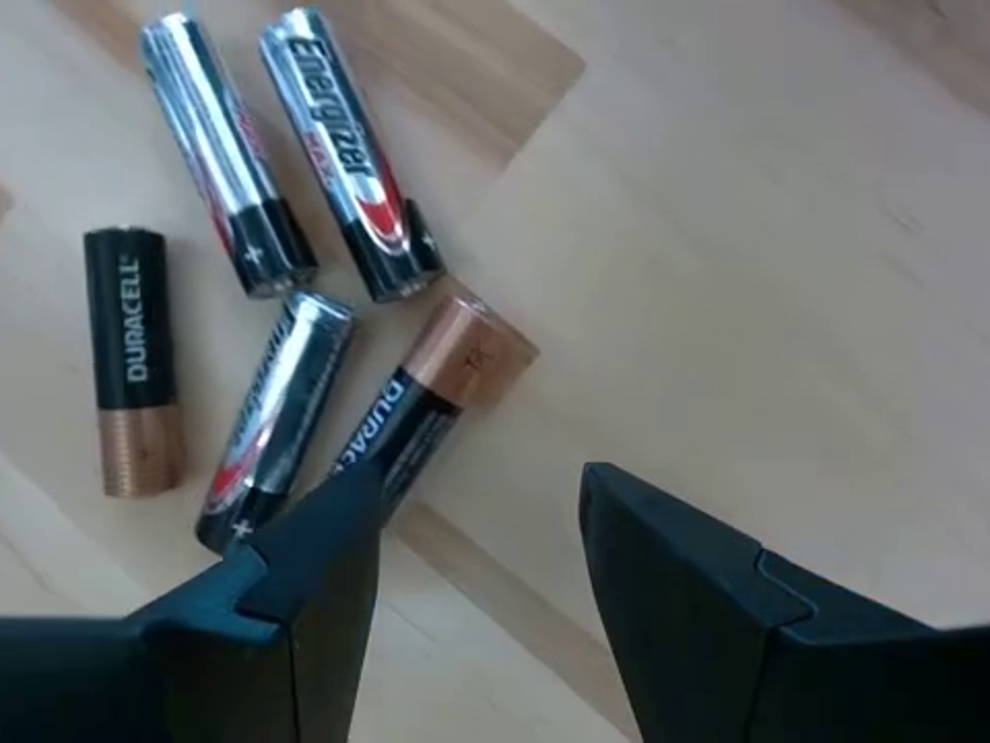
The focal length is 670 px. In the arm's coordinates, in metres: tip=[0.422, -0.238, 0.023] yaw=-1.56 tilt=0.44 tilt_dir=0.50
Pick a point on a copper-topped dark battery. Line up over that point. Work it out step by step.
Copper-topped dark battery: at (473, 351)
Going straight down, the gripper lands at: (498, 485)
Gap right in the picture ≈ -0.003 m
Gap up in the picture ≈ 0.024 m
Picture right, in the arm's axes = (cos(yaw), sin(yaw)) = (cos(-1.56), sin(-1.56)) = (0.011, -1.000)
Picture up, in the arm's axes = (-sin(yaw), cos(yaw)) = (1.000, 0.011)
Move = gap right · picture right + gap up · picture up = -0.003 · (0.011, -1.000) + 0.024 · (1.000, 0.011) = (0.024, 0.003) m
New position = tip + move = (0.422, -0.238) + (0.024, 0.003) = (0.446, -0.235) m
Distance to move = √(0.024² + 0.003²) = 0.024 m
Lined up to begin with (within 0.02 m)? 0.024 ≥ 0.02, so no
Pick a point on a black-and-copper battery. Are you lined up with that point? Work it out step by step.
Black-and-copper battery: at (143, 453)
Going straight down, the gripper lands at: (498, 485)
Gap right in the picture ≈ -0.065 m
Gap up in the picture ≈ 0.007 m
Picture right, in the arm's axes = (cos(yaw), sin(yaw)) = (cos(-1.56), sin(-1.56)) = (0.011, -1.000)
Picture up, in the arm's axes = (-sin(yaw), cos(yaw)) = (1.000, 0.011)
Move = gap right · picture right + gap up · picture up = -0.065 · (0.011, -1.000) + 0.007 · (1.000, 0.011) = (0.006, 0.065) m
New position = tip + move = (0.422, -0.238) + (0.006, 0.065) = (0.428, -0.173) m
Distance to move = √(0.006² + 0.065²) = 0.065 m
Lined up (within 0.02 m)? 0.065 ≥ 0.02, so no
